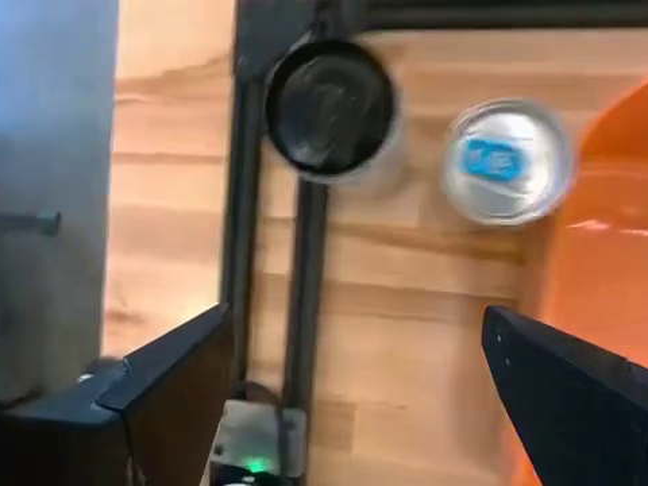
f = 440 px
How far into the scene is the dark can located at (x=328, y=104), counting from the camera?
It's about 17.1 centimetres away.

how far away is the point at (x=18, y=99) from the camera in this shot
Roughly 141.0 centimetres from the viewpoint.

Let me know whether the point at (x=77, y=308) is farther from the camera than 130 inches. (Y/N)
N

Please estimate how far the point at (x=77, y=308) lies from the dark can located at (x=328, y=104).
About 147.9 centimetres.

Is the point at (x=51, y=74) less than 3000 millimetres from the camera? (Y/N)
Y

